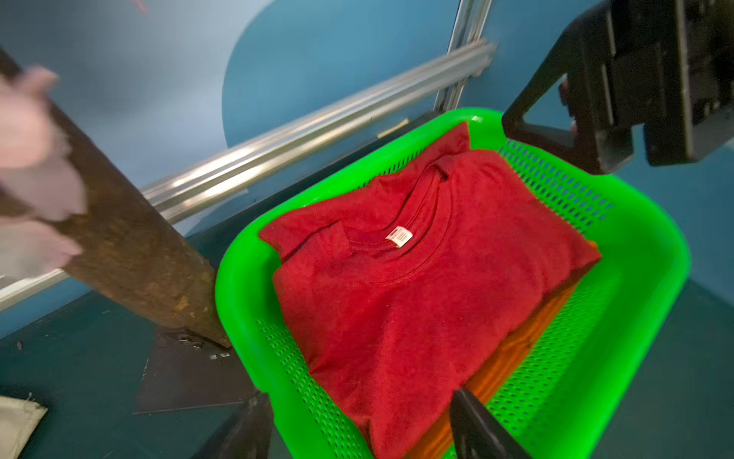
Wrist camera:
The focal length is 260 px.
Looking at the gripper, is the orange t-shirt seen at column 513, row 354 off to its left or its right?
Right, as far as I can tell.
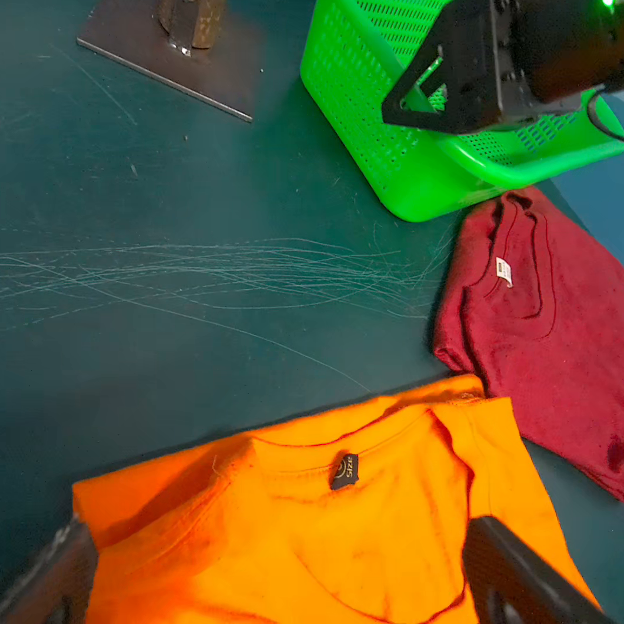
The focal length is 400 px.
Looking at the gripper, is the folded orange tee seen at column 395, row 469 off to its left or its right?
Right, as far as I can tell.
